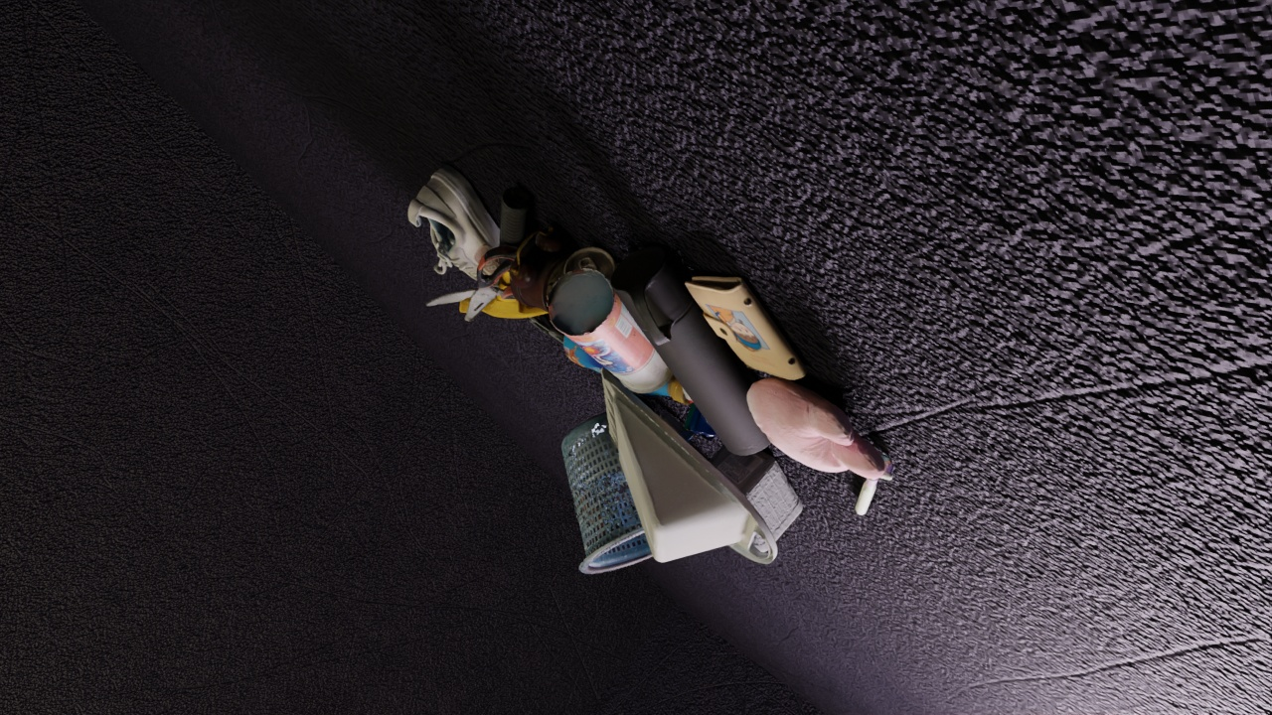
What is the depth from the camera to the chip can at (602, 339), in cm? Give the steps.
Opposite edges: (564, 274), (645, 393)
Physical span parallel to the image plane ≈ 15.0 cm
Span in the image = √((645 - 564)² + (393 - 274)²) = 144 px
Focal length ≈ 910 px
Distance from the camera = focal length × physical span / span in the image = 910 × 15.0 / 144 = 94.8 cm
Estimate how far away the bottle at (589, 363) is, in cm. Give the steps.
Opposite edges: (564, 349), (690, 399)
Physical span parallel to the image plane ≈ 16.5 cm
Span in the image = √((690 - 564)² + (399 - 349)²) = 136 px
Distance from the camera = focal length × physical span / span in the image = 910 × 16.5 / 136 = 110.4 cm
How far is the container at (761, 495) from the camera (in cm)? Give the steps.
Opposite edges: (722, 447), (788, 528)
Physical span parallel to the image plane ≈ 13.3 cm
Span in the image = √((788 - 722)² + (528 - 447)²) = 104 px
Distance from the camera = focal length × physical span / span in the image = 910 × 13.3 / 104 = 116.4 cm
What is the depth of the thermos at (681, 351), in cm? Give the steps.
Opposite edges: (628, 255), (765, 449)
Physical span parallel to the image plane ≈ 23.2 cm
Span in the image = √((765 - 628)² + (449 - 255)²) = 237 px
Distance from the camera = focal length × physical span / span in the image = 910 × 23.2 / 237 = 89.1 cm
